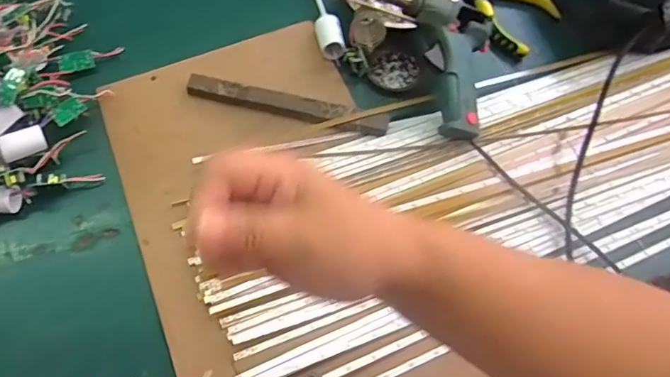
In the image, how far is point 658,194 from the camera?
58.5 cm

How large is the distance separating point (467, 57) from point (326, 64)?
0.145 meters

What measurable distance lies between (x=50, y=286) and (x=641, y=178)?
1.923ft

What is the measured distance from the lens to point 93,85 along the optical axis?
0.553m

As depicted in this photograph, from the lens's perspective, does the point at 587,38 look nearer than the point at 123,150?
No

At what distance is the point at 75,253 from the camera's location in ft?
1.619

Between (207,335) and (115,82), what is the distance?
0.966ft

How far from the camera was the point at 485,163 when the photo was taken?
1.840ft

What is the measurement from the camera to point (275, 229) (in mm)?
248

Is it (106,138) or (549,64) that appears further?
(549,64)

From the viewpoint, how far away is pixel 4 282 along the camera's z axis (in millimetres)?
474

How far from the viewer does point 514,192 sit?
1.844 feet

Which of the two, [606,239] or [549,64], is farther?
[549,64]

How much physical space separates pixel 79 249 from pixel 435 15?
426 millimetres

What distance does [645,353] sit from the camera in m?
0.320

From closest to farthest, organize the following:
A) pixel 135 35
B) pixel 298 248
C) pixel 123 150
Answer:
pixel 298 248, pixel 123 150, pixel 135 35

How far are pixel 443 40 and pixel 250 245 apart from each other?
1.263 feet

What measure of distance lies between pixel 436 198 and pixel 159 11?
1.285ft

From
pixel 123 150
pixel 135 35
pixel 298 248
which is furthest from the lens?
pixel 135 35

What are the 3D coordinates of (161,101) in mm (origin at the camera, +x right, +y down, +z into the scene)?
(-192, -96, 552)

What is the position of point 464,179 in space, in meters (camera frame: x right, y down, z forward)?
(0.121, -0.011, 0.560)

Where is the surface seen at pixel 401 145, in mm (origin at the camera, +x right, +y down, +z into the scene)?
(62, -45, 562)

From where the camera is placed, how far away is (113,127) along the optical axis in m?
0.539
